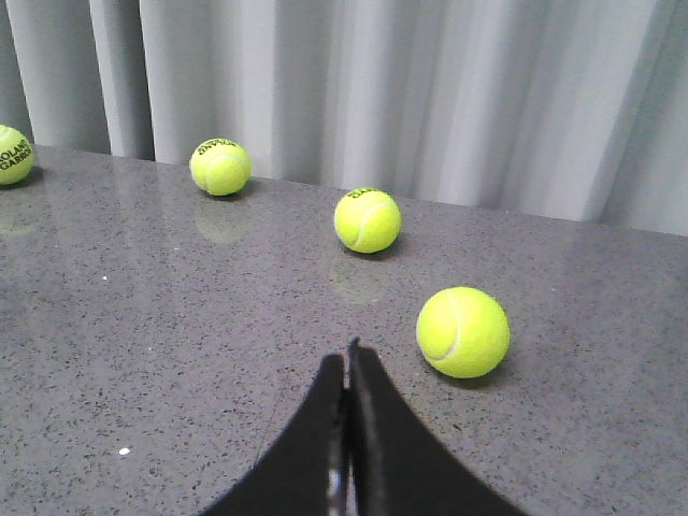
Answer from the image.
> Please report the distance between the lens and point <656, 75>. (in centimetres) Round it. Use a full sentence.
Point <656, 75> has a depth from the camera of 59 centimetres.
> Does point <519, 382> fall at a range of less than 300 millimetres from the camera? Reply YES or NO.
NO
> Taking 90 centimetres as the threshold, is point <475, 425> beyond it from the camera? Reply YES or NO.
NO
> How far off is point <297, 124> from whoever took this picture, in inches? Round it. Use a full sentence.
The distance between the lens and point <297, 124> is 27 inches.
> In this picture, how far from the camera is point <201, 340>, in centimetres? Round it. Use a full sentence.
From where the picture was taken, point <201, 340> is about 42 centimetres away.
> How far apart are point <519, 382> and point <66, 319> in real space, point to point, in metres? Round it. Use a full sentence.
From point <519, 382> to point <66, 319> it is 0.36 metres.
